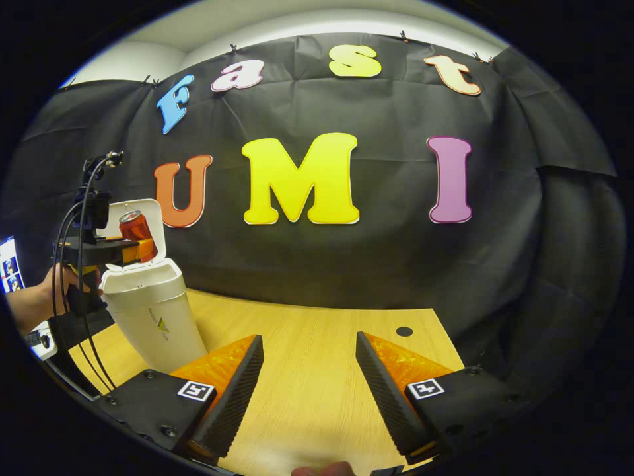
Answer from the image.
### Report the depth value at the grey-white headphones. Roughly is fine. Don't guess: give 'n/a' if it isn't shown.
n/a

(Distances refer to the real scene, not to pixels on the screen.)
### how far between pixel (187, 159) and pixel (240, 281)
Roughly is fine.
22 inches.

### Locate the white plastic desktop garbage bin with one point. Don't guess: give 'n/a' if it isn't shown.
(150, 314)

